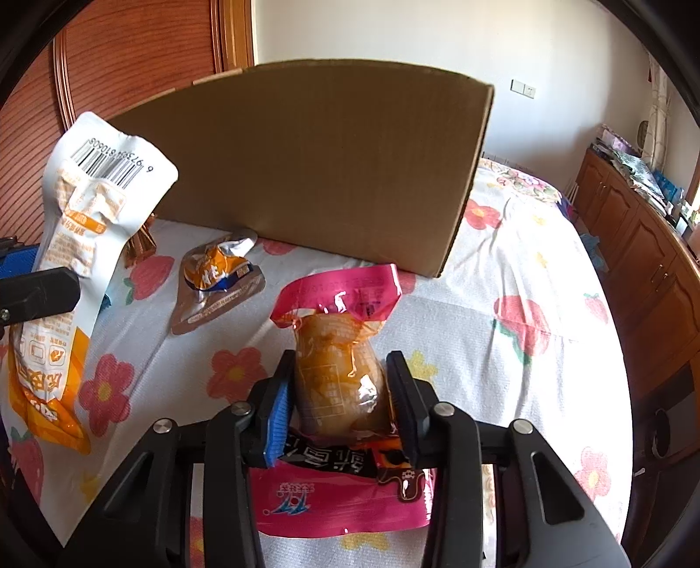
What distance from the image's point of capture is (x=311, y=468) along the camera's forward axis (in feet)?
0.25

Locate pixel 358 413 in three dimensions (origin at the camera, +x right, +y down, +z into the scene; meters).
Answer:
(0.005, 0.040, 0.083)

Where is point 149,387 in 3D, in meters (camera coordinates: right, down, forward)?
(-0.088, 0.043, 0.094)

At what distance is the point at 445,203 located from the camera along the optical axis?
101 millimetres

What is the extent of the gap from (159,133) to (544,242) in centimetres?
27.6

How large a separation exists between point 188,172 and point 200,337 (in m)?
0.10

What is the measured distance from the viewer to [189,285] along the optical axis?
12.9cm

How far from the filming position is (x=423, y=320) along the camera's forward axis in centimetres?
12.1

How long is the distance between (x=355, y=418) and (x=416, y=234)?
0.08 meters

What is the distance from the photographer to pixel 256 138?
0.10 meters

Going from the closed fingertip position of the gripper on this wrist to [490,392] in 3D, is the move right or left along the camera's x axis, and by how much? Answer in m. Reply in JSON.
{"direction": "right", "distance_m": 0.061}

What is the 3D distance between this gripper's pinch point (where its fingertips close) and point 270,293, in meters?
0.05

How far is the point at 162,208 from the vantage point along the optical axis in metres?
0.17

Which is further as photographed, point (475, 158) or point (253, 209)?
point (253, 209)

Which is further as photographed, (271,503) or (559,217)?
(559,217)

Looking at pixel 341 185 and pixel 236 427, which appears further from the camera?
pixel 341 185

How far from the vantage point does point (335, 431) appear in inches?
3.20

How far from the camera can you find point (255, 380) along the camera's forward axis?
10.1 centimetres

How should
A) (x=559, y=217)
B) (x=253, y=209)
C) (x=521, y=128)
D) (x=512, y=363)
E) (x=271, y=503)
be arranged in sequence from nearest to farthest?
(x=271, y=503) → (x=512, y=363) → (x=253, y=209) → (x=559, y=217) → (x=521, y=128)

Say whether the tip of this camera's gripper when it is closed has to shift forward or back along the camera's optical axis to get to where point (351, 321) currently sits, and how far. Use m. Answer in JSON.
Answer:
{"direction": "back", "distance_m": 0.029}

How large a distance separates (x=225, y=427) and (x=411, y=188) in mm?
108

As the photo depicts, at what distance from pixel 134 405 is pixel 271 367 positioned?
0.07m

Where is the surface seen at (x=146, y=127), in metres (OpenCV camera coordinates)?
(-0.119, -0.101, 0.107)

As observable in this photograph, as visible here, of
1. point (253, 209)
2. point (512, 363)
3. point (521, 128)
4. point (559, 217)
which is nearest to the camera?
point (512, 363)

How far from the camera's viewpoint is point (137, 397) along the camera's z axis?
3.53 inches

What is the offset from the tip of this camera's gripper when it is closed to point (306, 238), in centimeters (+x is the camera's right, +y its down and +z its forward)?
(-2.1, -6.6, 1.5)
